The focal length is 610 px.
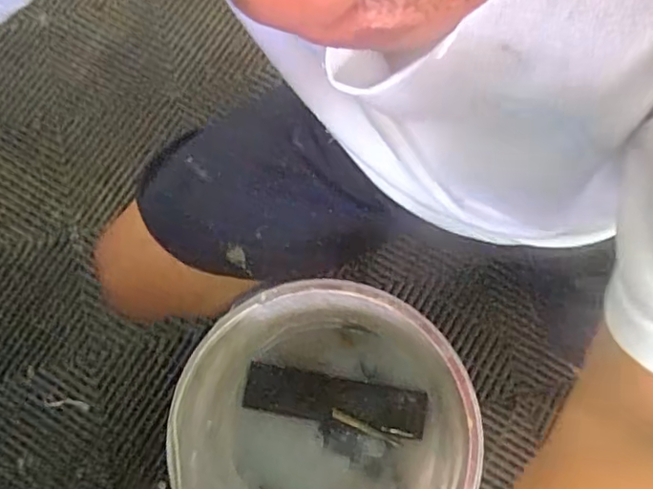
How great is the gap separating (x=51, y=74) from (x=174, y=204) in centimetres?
53.9

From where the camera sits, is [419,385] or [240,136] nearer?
[240,136]

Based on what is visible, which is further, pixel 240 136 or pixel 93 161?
pixel 93 161

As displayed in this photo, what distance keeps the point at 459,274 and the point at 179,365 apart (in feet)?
1.455

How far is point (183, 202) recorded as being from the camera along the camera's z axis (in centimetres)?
63.9

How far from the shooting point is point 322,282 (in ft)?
2.026

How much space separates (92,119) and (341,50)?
81.5cm

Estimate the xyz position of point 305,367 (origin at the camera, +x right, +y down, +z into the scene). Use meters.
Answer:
(-0.028, 0.158, 0.780)

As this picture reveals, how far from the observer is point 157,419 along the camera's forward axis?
2.921ft

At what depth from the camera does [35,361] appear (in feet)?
2.983

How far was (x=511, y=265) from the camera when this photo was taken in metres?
0.909

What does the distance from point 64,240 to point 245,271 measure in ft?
1.502

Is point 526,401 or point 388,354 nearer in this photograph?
point 388,354

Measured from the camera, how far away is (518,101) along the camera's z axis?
0.977 ft

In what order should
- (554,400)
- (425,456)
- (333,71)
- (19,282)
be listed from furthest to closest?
(19,282)
(554,400)
(425,456)
(333,71)

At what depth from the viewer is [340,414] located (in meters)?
0.762

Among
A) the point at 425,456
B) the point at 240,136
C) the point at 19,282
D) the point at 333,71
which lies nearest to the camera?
the point at 333,71

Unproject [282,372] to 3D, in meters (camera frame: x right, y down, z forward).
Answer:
(-0.057, 0.163, 0.774)

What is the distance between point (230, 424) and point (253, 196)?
0.295m

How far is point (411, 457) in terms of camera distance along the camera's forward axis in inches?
29.34

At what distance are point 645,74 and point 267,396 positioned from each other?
0.622 metres

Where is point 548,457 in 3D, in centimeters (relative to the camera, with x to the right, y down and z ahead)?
(10.2, 9.8, 27.8)

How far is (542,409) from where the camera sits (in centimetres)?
85.0
